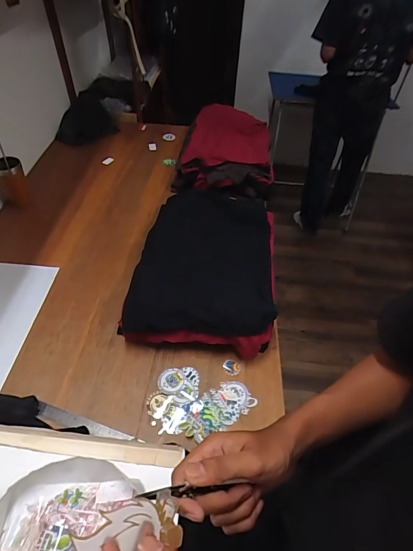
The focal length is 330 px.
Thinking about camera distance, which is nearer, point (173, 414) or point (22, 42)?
point (173, 414)

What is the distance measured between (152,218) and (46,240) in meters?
0.35

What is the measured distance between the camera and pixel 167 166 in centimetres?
134.0

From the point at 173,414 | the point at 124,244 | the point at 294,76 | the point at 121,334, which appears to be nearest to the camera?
the point at 173,414

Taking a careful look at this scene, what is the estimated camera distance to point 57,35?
1.35 meters

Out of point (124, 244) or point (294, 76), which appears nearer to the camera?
point (124, 244)

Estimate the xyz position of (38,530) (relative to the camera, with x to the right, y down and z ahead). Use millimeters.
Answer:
(-216, 327, 429)

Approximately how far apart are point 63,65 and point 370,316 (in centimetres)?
199.9

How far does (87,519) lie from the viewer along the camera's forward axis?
440 millimetres

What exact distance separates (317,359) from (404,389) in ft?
4.47

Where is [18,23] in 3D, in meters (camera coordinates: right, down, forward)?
(-0.630, -0.846, 1.123)

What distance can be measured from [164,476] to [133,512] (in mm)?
256

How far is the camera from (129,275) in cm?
96.9

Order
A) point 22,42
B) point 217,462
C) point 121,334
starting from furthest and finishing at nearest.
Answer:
point 22,42 > point 121,334 > point 217,462

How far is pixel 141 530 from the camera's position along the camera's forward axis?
257 mm

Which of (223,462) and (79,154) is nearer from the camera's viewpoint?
(223,462)

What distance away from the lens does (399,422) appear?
380 mm

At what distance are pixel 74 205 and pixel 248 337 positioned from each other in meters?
0.76

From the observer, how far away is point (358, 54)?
1629 mm

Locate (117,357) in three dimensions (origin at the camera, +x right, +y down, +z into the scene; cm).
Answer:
(-20.8, 19.1, 78.3)

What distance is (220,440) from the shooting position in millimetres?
326

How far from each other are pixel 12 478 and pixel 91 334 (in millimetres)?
377

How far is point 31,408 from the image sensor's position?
0.68 metres
